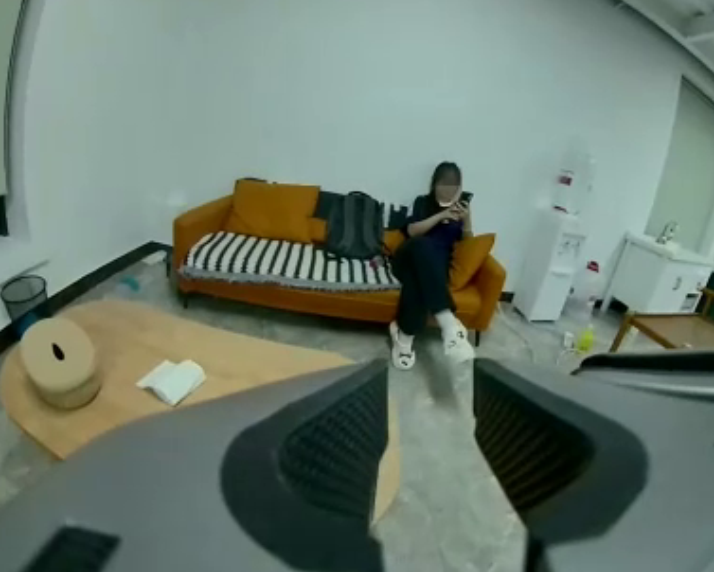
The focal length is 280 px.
The distance from the camera to the sofa @ (298, 252) exceeds that to point (355, 444) by 144 centimetres.
The distance from the camera to point (239, 154) exceeds that to point (321, 307) by 28 centimetres.
The distance from the camera to point (326, 131) exceeds that to point (256, 285) by 24 centimetres.
The distance from the camera to point (326, 239) exceeds that to the seated person @ (434, 252) by 30 centimetres.
From the sofa @ (298, 252) to the seated person @ (434, 252) it is 72 centimetres.
Taking depth into account, point (326, 239) and point (256, 285) are 46 centimetres apart.
